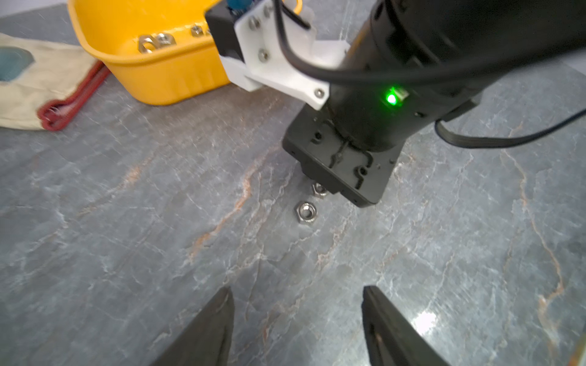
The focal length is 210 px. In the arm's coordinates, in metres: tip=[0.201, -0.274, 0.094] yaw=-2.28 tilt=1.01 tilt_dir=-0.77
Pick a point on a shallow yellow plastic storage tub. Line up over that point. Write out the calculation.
Shallow yellow plastic storage tub: pixel (163, 77)
Where the gripper would land: (286, 302)
Error right in the picture ~ -0.133 m
Error up in the picture ~ 0.190 m
Picture right, in the arm's axes = (cos(yaw), sin(yaw)) = (cos(-2.28), sin(-2.28)) = (-0.651, -0.759)
Picture up, in the arm's axes = (-sin(yaw), cos(yaw)) = (0.759, -0.651)
Move = error right * picture right + error up * picture up = -0.133 * (-0.651, -0.759) + 0.190 * (0.759, -0.651) = (0.231, -0.023) m
New position = tip + move = (0.201, -0.274) + (0.231, -0.023) = (0.432, -0.297) m
Length of the move = sqrt(0.231**2 + (-0.023)**2) = 0.232 m
Already lined up (within 0.02 m)? 0.232 >= 0.02, so no
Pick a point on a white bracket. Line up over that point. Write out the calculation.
White bracket: pixel (265, 67)
Where the gripper would land: (286, 302)
Error right in the picture ~ -0.020 m
Error up in the picture ~ 0.107 m
Picture right, in the arm's axes = (cos(yaw), sin(yaw)) = (cos(-2.28), sin(-2.28)) = (-0.651, -0.759)
Picture up, in the arm's axes = (-sin(yaw), cos(yaw)) = (0.759, -0.651)
Move = error right * picture right + error up * picture up = -0.020 * (-0.651, -0.759) + 0.107 * (0.759, -0.651) = (0.094, -0.054) m
New position = tip + move = (0.201, -0.274) + (0.094, -0.054) = (0.295, -0.328) m
Length of the move = sqrt(0.094**2 + (-0.054)**2) = 0.108 m
Already lined up (within 0.02 m)? 0.108 >= 0.02, so no
